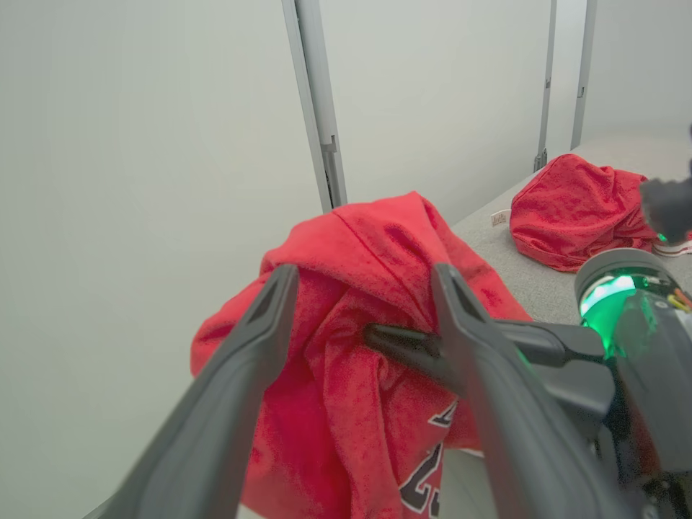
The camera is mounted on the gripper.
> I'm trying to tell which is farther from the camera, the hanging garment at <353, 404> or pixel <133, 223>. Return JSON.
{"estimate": "pixel <133, 223>"}
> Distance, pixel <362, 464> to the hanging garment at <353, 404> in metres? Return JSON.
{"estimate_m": 0.020}
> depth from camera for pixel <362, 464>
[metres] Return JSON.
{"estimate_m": 0.122}
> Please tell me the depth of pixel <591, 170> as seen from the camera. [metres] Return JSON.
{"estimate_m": 0.406}
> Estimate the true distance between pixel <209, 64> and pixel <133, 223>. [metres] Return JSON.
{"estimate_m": 0.259}
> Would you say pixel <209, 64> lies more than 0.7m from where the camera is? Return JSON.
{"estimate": false}
